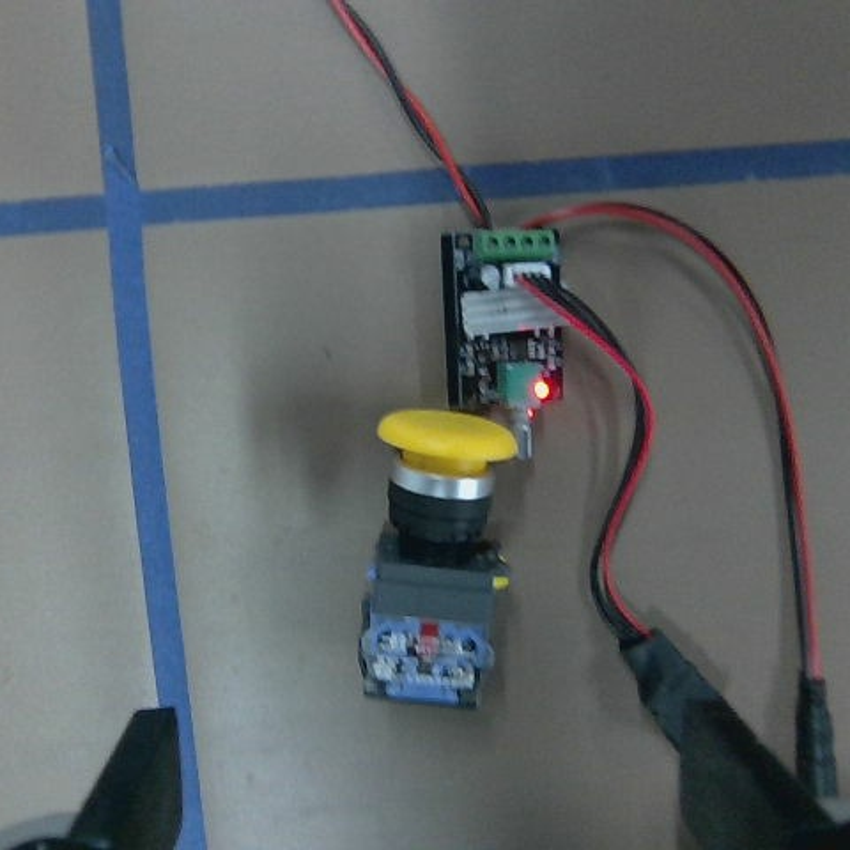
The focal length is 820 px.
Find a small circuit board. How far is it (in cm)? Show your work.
Location: (502, 335)
Edge pixels: (447, 346), (562, 341)
Size in the image = sqrt((562 - 447)**2 + (346 - 341)**2) = 115 px
Real size ~ 3.4 cm
Depth = focal length * real size / size in the image = 820 * 3.4 / 115 = 24.2 cm
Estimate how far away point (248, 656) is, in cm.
25.8
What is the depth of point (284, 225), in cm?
24.1
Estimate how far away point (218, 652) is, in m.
0.257
